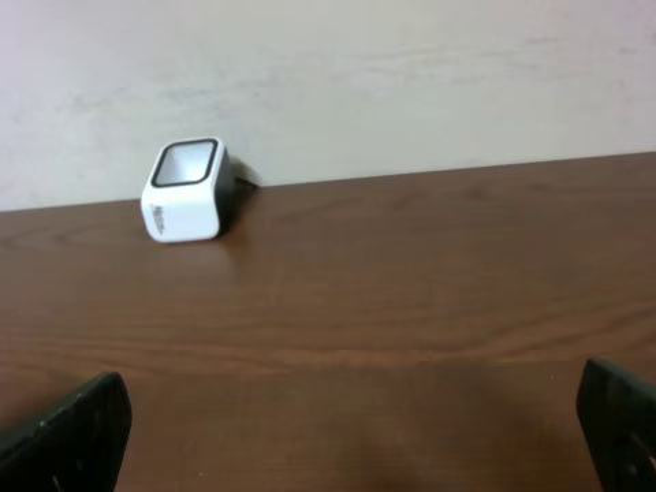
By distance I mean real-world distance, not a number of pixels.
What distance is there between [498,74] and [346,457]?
44.2 centimetres

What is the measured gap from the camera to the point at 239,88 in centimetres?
54.8

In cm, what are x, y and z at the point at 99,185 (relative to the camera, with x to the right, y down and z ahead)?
(-32.7, -8.7, 64.6)

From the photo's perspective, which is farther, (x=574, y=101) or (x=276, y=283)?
(x=574, y=101)

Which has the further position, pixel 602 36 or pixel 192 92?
pixel 192 92

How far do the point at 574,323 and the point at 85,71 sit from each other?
0.608 m

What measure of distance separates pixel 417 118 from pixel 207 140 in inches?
10.13

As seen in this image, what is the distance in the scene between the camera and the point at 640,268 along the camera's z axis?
35.5cm

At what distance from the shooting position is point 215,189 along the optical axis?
488mm

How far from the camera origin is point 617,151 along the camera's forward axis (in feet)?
1.734

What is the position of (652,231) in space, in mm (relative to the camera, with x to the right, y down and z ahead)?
(299, -13, 393)

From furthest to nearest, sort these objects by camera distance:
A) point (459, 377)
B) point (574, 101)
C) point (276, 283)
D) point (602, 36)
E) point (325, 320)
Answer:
point (574, 101), point (602, 36), point (276, 283), point (325, 320), point (459, 377)

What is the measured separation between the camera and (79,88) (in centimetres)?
57.3

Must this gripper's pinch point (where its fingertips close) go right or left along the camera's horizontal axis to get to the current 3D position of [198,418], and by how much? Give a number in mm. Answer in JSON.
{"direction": "left", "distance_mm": 91}

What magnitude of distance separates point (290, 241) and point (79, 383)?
0.230 m

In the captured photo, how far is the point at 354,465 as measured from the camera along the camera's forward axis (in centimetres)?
25.7

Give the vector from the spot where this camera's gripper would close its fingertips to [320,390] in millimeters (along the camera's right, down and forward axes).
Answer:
(-8, 65, 213)

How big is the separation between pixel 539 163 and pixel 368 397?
0.405 metres

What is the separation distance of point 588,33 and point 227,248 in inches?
18.07

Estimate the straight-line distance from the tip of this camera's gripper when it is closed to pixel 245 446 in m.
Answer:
0.215

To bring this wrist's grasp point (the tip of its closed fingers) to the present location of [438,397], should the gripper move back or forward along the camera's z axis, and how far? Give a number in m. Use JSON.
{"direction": "forward", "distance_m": 0.192}

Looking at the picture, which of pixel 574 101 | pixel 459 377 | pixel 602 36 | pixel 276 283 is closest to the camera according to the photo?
pixel 459 377

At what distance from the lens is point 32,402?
0.343 metres

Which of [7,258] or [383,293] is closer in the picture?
[383,293]

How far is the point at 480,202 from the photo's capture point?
19.13 inches

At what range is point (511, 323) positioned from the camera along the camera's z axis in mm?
330

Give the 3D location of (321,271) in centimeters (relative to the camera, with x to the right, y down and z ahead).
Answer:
(-0.5, 2.4, 42.6)
